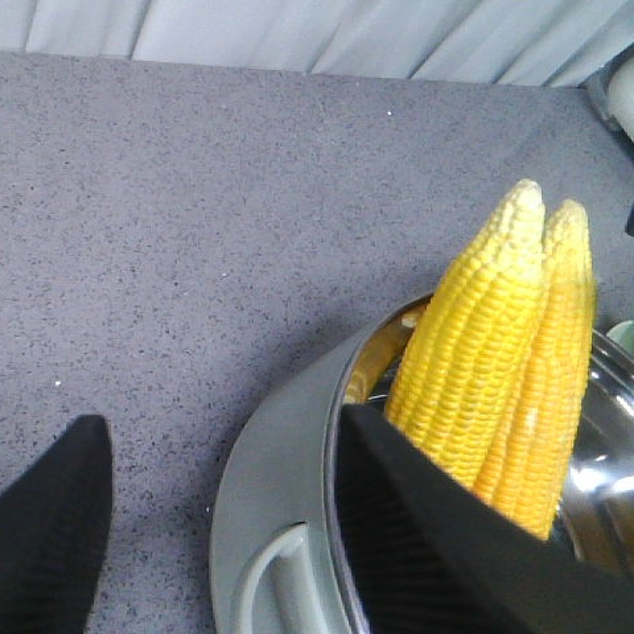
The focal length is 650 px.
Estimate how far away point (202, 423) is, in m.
0.389
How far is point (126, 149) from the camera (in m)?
0.477
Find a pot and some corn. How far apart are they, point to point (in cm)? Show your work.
Pot: at (280, 567), depth ~ 24.6 cm
Corn: at (462, 366), depth ~ 26.8 cm
Offset in the image plane ~ 10.5 cm
Depth offset = 26.8 - 24.6 = 2.2 cm
Total distance = sqrt(offset in the image plane**2 + depth offset**2) = sqrt(10.5**2 + 2.2**2) = 10.7 cm
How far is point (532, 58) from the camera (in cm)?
72.5
